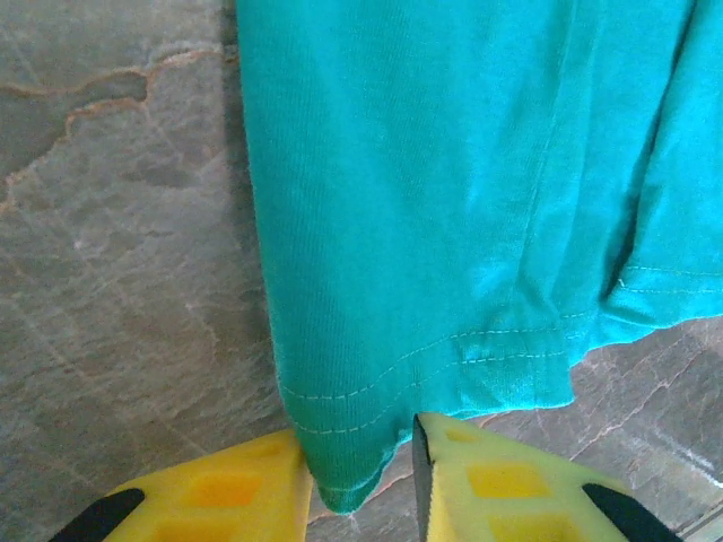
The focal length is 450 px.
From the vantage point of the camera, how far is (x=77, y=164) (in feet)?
0.220

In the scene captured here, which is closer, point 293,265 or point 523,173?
point 293,265

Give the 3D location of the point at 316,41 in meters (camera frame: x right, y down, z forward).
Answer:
(-0.006, -0.038, 0.072)

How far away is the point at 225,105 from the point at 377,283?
0.043 metres

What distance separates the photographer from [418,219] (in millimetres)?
94

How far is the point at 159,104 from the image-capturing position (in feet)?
0.229

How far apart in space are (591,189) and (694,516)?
23.4cm

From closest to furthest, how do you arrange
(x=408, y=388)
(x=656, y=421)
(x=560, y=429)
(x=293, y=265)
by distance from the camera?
(x=293, y=265)
(x=408, y=388)
(x=560, y=429)
(x=656, y=421)

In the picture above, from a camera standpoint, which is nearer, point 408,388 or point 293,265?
point 293,265

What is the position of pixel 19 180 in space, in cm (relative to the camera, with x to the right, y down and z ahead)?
(-4.9, -1.3, 6.4)

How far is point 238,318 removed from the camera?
86 millimetres

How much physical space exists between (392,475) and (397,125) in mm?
90

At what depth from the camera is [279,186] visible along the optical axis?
7.5cm

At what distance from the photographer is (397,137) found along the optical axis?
0.284ft

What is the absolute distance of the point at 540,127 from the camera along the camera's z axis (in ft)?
0.330

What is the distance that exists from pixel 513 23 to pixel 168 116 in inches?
2.78

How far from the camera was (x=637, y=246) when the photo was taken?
12.3 centimetres

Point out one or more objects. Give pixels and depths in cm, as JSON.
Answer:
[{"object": "teal shirt", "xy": [452, 169], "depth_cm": 9.5}]
